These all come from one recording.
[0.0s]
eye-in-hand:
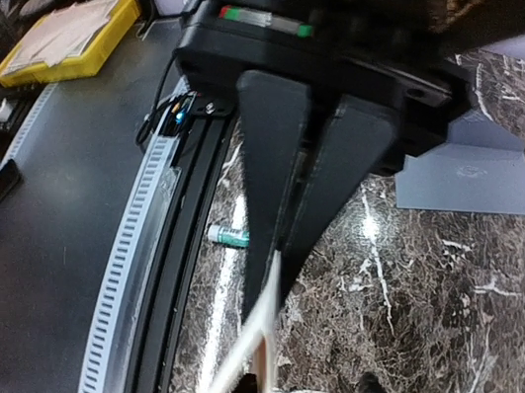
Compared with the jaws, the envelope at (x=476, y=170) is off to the right.
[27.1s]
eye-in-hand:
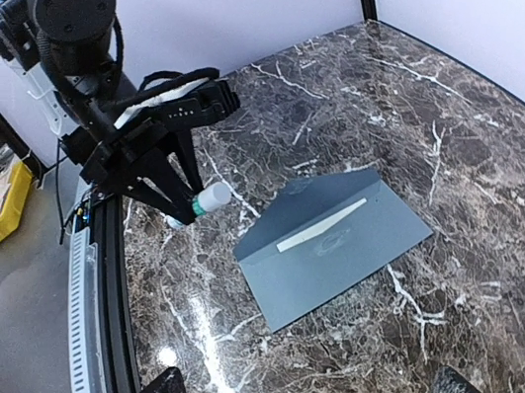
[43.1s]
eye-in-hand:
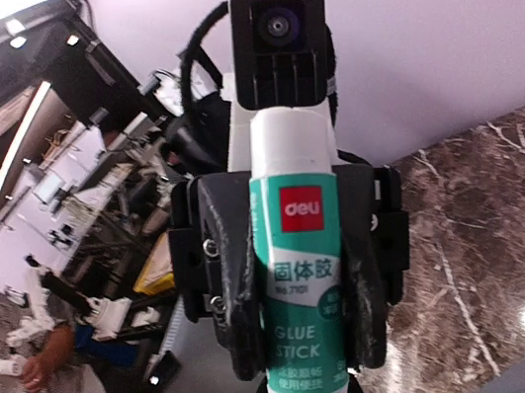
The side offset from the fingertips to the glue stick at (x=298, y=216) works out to 0.2 cm left.
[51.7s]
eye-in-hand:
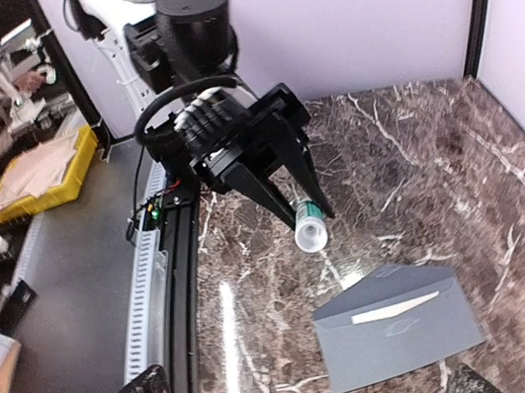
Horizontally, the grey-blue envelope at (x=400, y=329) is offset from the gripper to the right.
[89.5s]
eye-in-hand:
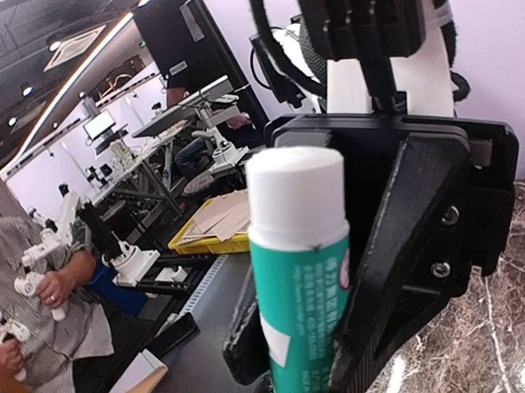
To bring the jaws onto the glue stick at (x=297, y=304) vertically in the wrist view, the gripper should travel 4.5 cm up.
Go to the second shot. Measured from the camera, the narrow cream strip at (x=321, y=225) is 42.6 cm away.
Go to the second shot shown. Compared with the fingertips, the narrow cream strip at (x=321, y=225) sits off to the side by 1.7 cm right.
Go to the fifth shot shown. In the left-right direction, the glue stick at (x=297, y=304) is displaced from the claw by 0.2 cm left.
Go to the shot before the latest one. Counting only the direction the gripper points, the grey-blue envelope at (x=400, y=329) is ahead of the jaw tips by 26.3 cm.
